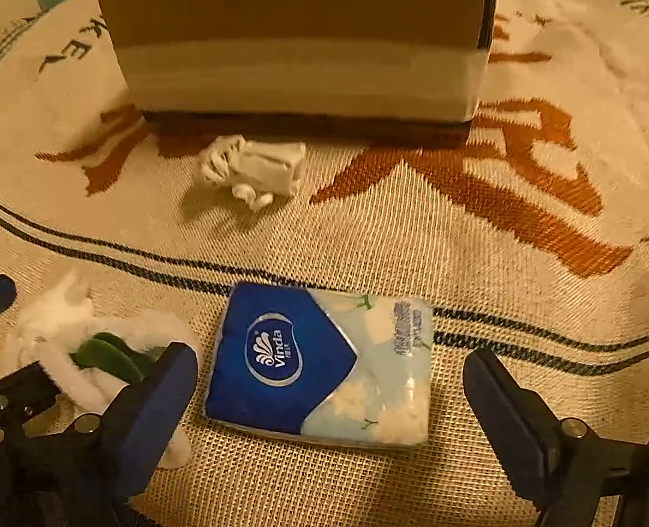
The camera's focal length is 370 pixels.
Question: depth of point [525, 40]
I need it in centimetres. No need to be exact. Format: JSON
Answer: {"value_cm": 26}

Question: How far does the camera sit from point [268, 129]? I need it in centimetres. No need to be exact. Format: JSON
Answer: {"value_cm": 20}

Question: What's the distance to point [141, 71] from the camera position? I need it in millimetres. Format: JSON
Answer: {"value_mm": 179}

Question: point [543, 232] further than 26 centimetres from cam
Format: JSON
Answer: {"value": false}

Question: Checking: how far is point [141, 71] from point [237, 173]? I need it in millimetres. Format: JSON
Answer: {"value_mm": 102}

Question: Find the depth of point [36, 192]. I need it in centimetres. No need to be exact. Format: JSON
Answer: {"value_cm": 20}

